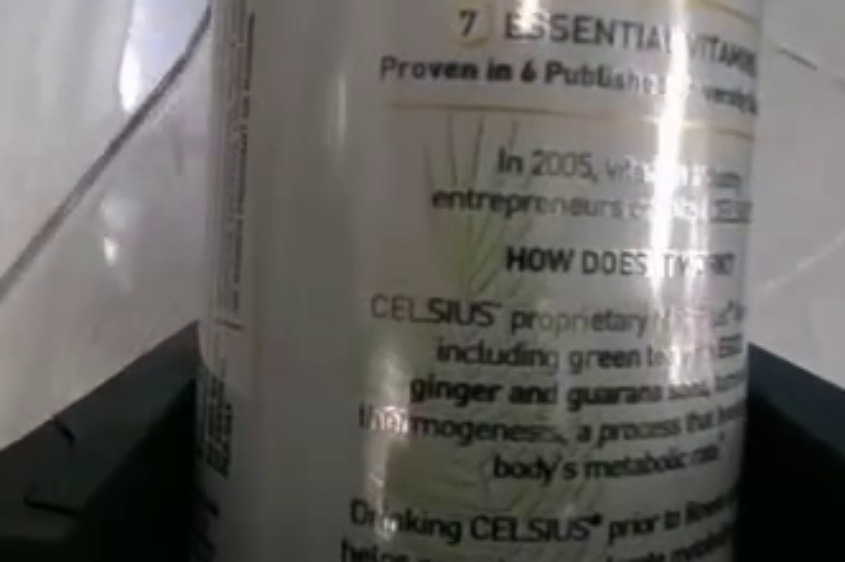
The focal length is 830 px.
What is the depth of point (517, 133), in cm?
6.3
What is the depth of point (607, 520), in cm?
6.5
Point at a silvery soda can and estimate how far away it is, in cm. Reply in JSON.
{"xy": [502, 207], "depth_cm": 6.3}
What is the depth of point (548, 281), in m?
0.064
